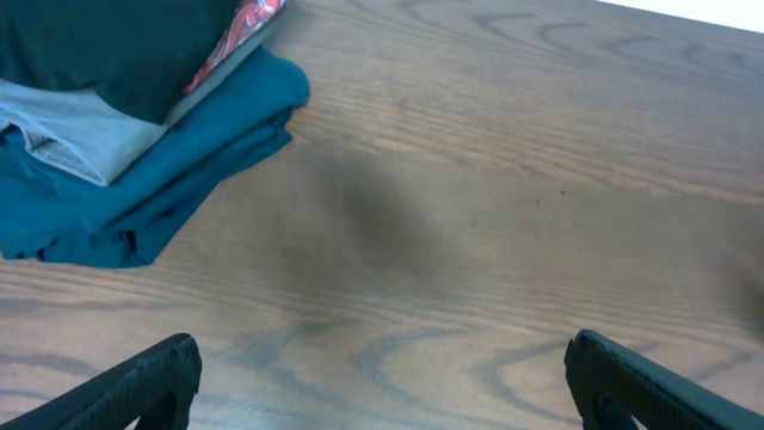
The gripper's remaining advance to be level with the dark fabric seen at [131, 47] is 0.203 m.
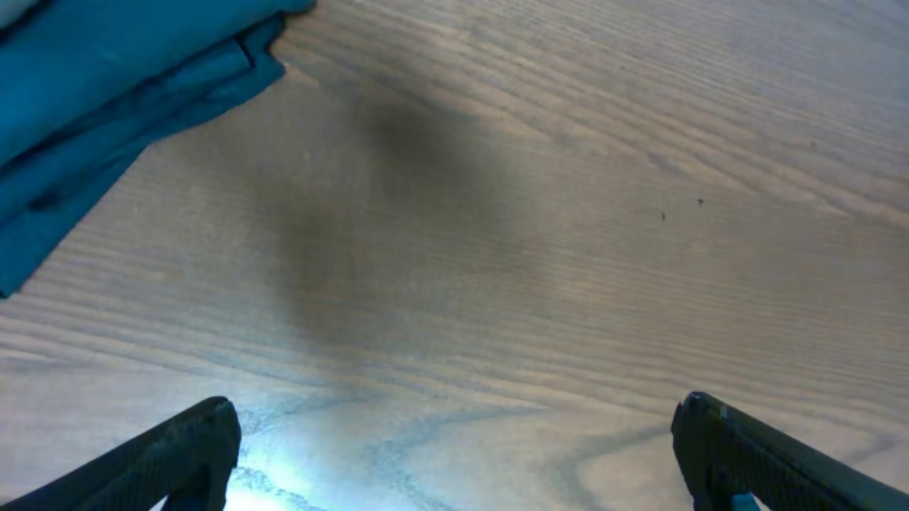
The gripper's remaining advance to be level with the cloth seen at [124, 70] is 0.155 m.
